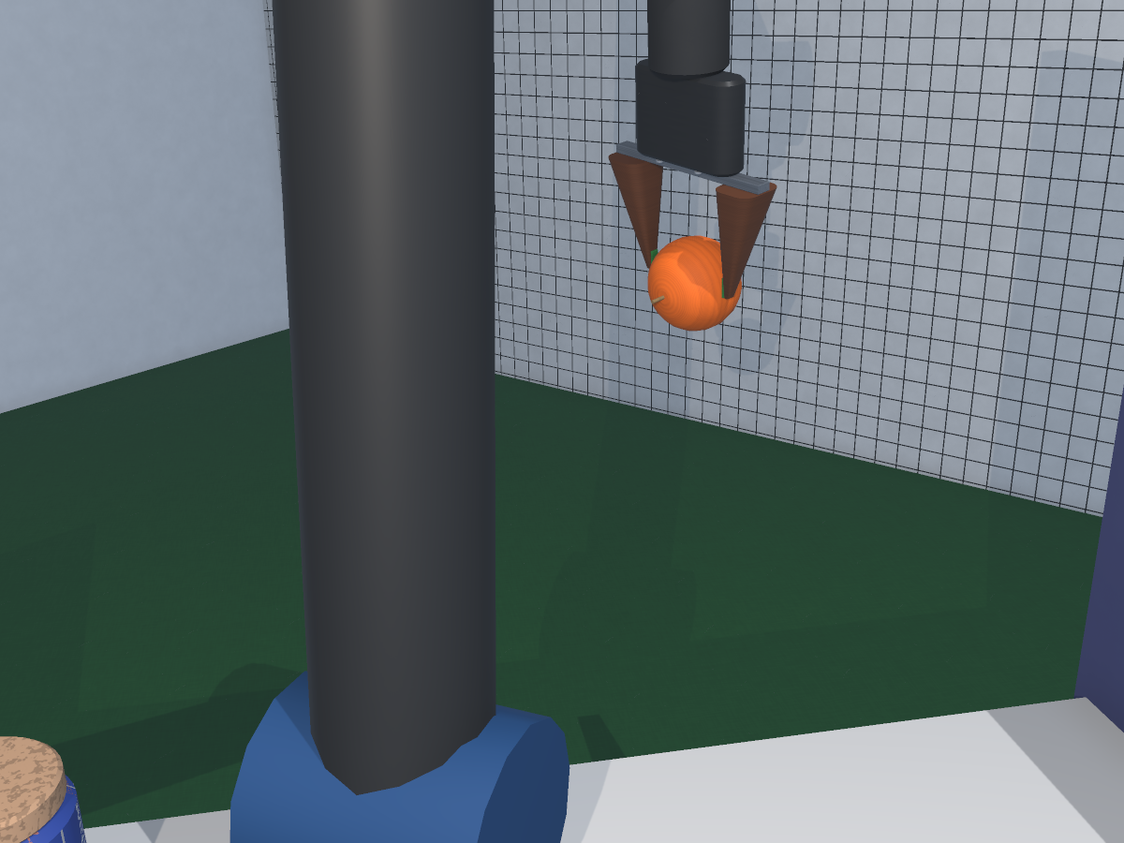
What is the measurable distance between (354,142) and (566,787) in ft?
0.970

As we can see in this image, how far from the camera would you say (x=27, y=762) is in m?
0.562

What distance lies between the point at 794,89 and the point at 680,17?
2.205 m

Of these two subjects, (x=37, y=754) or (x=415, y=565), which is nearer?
(x=415, y=565)

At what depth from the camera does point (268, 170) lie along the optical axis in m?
3.952

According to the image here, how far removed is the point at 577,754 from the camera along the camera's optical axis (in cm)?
184.2

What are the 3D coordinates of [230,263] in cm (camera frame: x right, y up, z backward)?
(-110.5, 52.7, -390.7)

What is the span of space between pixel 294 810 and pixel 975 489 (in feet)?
8.333

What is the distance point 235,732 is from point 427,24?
1.735m

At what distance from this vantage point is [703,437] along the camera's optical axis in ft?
10.170

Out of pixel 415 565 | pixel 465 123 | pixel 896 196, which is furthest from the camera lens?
pixel 896 196

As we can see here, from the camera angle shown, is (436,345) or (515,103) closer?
(436,345)

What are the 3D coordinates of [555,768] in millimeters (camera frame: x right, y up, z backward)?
(-3, -149, -503)

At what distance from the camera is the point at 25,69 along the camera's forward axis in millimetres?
3236

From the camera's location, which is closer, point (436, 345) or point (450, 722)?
point (436, 345)

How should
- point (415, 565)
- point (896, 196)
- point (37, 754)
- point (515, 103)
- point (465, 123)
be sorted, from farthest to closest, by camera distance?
1. point (515, 103)
2. point (896, 196)
3. point (37, 754)
4. point (415, 565)
5. point (465, 123)

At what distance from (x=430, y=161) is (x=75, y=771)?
67.90 inches

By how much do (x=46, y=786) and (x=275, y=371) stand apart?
324.1 centimetres

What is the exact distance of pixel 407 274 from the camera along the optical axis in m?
0.397

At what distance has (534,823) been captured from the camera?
1.598 ft

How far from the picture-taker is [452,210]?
1.308 feet

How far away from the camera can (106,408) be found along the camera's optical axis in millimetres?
3399

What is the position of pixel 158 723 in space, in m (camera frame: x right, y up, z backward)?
(-0.668, -0.500, -1.940)
